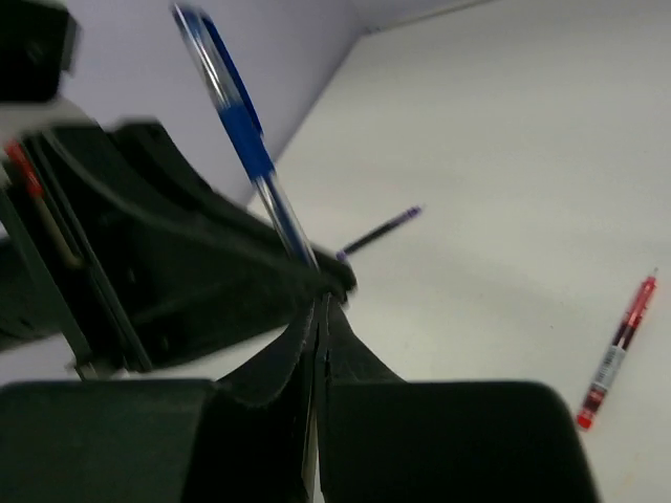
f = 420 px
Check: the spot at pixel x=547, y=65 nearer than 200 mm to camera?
No.
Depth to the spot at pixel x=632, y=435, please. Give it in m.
0.248 m.
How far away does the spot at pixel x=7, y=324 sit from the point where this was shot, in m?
0.192 m.
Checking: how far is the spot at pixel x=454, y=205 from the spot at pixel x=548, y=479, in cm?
42.1 cm.
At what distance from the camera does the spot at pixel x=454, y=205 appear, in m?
0.431 m.
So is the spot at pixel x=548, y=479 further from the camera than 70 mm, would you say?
No.
